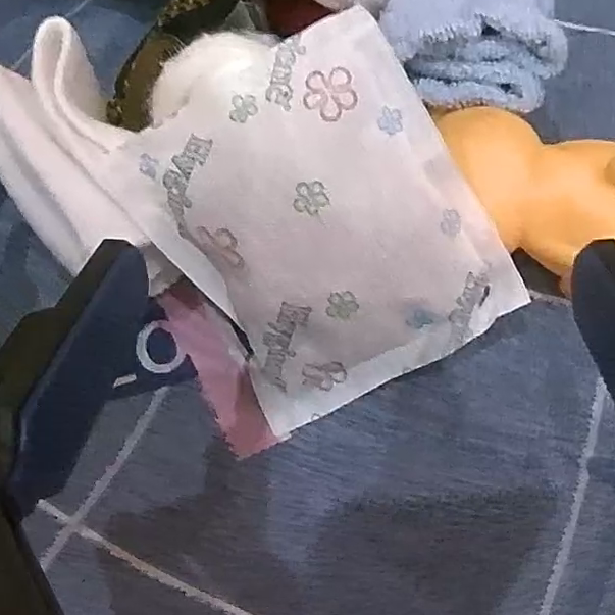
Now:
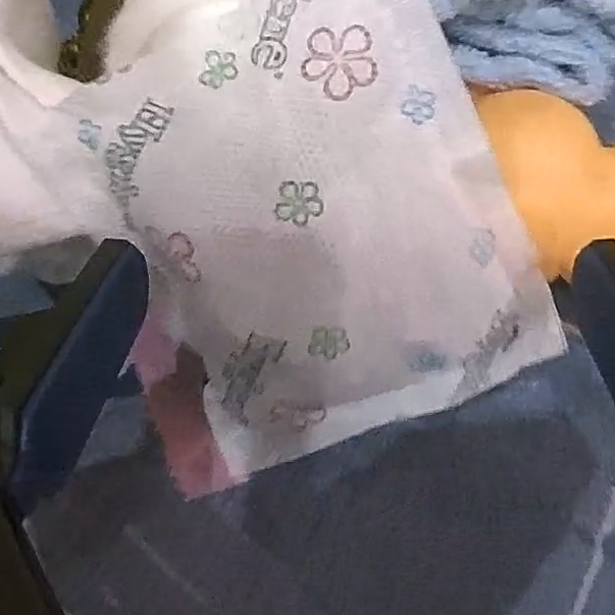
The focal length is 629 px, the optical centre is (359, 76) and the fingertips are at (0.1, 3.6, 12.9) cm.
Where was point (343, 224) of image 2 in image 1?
[345, 212]
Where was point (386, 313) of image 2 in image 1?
[384, 280]
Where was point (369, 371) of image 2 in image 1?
[376, 330]
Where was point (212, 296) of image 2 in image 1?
[252, 276]
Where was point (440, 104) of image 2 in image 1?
[406, 119]
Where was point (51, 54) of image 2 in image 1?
[101, 113]
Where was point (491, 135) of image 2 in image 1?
[447, 140]
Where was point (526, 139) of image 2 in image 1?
[478, 142]
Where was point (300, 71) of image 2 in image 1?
[302, 104]
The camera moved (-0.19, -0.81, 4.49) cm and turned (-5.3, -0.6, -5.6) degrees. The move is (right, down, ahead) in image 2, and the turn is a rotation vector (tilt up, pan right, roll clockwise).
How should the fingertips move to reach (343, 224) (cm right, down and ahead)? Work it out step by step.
Same point in image 1: (345, 212)
Lens distortion: small
Without the rotation = (345, 212) rotated by (5.3, 0.6, 5.6) degrees = (342, 151)
Parallax in y = 151 - 224 = -73 px
Pixels from centre = 151 - 76 = 75 px
Depth = (focal length · move down - pixels from centre · move ahead) / parallax = (629 · (-0.81) - 75 · 4.49) / (-73) = (-509.49 - 336.75) / (-73) = -846.24 / (-73) = 11.6 cm
Right of the camera = (x - centre x) · depth / focal length = (343 - 359) · 11.6 / 629 = -0.3 cm
Down from the camera = (y - centre y) · depth / focal length = (224 - 76) · 11.6 / 629 = 2.7 cm
From the fingertips = (right, down, depth) - fingertips = (-0.3, 2.7, 11.6) - (0.1, 3.6, 12.9) = (-0.4, -0.9, -1.3) cm
Between the fingers? maybe
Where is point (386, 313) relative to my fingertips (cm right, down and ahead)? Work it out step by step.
Same point in image 1: (384, 280)
Lens distortion: small
Without the rotation = (384, 280) rotated by (5.3, 0.6, 5.6) degrees = (373, 219)
Parallax in y = 219 - 313 = -94 px
Pixels from centre = 219 - 76 = 143 px
Depth = (focal length · move down - pixels from centre · move ahead) / parallax = (629 · (-0.81) - 143 · 4.49) / (-94) = (-509.49 - 642.07) / (-94) = -1151.56 / (-94) = 12.3 cm
Right of the camera ≈ 0.5 cm
Down from the camera ≈ 4.8 cm
From the fingertips = (right, down, depth) - fingertips = (0.5, 4.8, 12.3) - (0.1, 3.6, 12.9) = (0.4, 1.2, -0.6) cm
Between the fingers? yes
